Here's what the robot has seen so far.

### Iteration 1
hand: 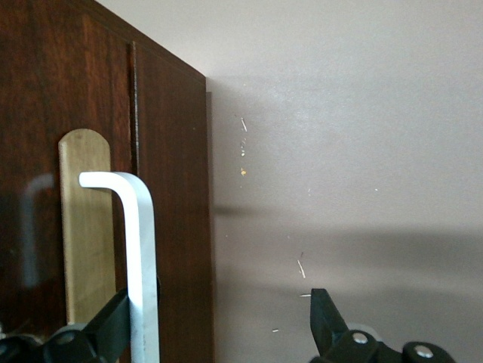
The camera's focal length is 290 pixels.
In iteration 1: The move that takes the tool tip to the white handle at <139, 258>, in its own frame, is 3.7 centimetres to the left, 3.1 centimetres up and 2.8 centimetres back.

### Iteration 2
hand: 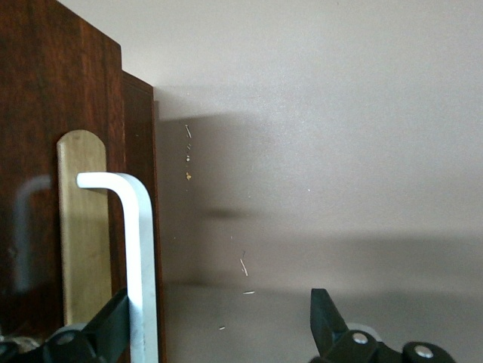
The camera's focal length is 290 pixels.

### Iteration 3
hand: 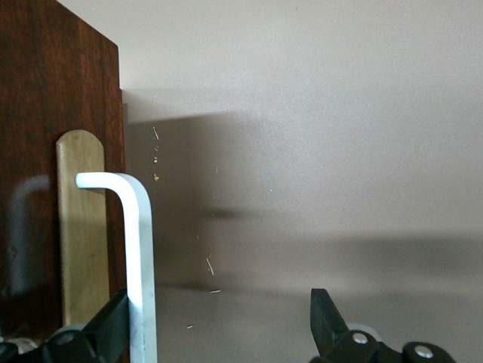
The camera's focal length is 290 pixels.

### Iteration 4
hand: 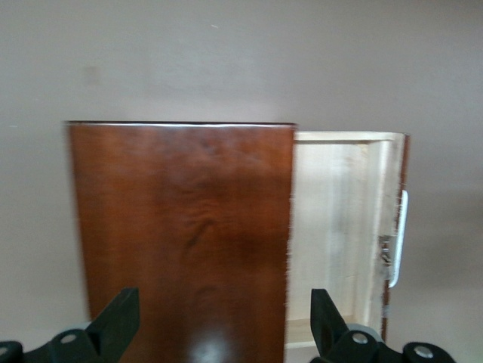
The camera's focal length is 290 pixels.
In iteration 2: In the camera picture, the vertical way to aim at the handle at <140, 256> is up.
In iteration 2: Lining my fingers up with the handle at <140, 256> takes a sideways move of 3.7 centimetres to the left.
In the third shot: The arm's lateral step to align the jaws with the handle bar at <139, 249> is 3.7 centimetres to the left.
